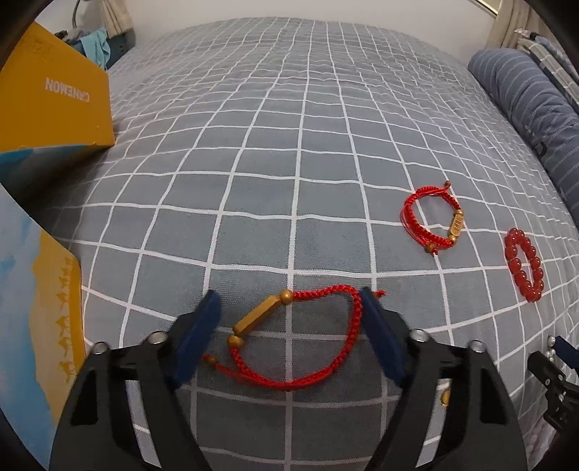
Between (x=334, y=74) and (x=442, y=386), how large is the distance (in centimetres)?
43.7

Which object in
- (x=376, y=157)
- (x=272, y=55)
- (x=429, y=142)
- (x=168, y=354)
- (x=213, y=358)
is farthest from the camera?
(x=272, y=55)

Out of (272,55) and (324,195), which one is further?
(272,55)

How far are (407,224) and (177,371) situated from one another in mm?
155

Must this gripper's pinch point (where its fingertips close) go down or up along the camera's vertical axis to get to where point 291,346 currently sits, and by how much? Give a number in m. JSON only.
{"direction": "down", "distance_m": 0.020}

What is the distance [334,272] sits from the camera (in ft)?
0.407

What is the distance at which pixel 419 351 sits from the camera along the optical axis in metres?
0.061

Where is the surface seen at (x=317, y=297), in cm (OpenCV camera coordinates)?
(1.6, 3.2, 11.6)

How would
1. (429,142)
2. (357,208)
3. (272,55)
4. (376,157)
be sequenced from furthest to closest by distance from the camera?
(272,55), (429,142), (376,157), (357,208)

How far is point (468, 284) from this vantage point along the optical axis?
0.116 metres

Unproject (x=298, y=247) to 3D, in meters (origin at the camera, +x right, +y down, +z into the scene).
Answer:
(0.006, 0.006, 0.133)

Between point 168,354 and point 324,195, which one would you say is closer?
point 168,354

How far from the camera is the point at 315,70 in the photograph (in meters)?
0.318

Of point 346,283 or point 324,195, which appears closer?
point 346,283

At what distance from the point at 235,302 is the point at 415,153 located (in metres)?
0.220

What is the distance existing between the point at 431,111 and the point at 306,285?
36.9cm

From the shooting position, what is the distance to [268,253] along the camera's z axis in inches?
5.15

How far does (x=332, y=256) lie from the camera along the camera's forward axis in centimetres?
12.9

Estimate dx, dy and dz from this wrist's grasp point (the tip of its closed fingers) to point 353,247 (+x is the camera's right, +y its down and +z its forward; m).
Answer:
(0.041, -0.029, 0.002)

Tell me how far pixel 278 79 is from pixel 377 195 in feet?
0.884

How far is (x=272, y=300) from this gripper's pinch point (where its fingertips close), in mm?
20

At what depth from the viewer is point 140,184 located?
159 mm

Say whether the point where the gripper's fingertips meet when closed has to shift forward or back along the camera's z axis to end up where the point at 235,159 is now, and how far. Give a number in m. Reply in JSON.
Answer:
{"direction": "forward", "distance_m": 0.045}

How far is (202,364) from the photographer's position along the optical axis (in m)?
0.096

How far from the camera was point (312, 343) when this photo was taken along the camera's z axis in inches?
4.08

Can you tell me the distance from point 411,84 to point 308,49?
0.262 meters

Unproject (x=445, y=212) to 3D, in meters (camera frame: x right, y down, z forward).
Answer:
(0.131, -0.021, 0.150)
